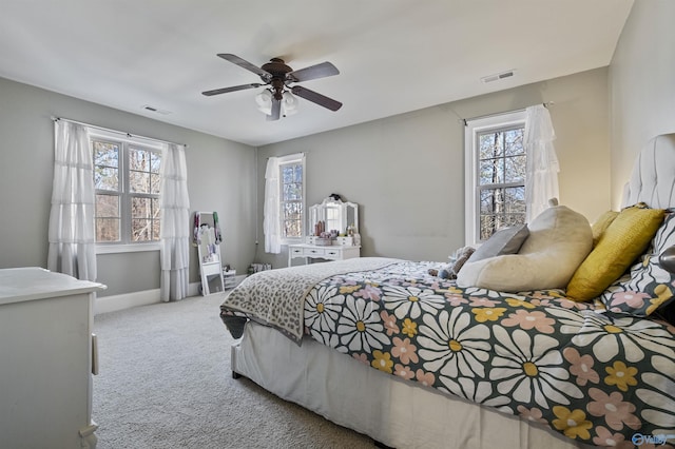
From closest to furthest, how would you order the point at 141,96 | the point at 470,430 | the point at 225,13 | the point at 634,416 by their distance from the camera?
the point at 634,416 < the point at 470,430 < the point at 225,13 < the point at 141,96

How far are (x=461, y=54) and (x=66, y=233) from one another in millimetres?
4503

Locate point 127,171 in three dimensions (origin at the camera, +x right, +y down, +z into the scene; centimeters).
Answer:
(-286, -72, 415)

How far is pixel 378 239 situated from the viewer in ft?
14.3

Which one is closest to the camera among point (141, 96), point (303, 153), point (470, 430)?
point (470, 430)

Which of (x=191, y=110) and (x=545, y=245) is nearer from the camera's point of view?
(x=545, y=245)

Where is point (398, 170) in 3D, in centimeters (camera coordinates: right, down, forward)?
(82, -73, 413)

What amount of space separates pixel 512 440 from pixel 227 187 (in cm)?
510

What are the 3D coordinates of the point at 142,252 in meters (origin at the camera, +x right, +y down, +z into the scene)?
(-2.72, 0.39, 4.27)

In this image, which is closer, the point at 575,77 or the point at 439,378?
the point at 439,378

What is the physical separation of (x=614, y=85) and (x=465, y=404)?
3.06 metres

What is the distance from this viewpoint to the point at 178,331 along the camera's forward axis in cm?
320

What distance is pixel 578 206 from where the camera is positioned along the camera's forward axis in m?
3.03

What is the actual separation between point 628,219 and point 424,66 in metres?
2.22

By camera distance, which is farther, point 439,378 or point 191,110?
point 191,110

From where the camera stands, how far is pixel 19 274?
1587 mm

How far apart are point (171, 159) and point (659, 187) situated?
4.99m

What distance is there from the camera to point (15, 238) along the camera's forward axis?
10.6ft

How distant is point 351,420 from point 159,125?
4579 mm

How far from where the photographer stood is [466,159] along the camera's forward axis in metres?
3.61

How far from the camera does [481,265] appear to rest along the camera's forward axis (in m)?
1.50

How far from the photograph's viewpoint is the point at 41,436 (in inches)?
47.0

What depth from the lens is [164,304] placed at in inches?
168
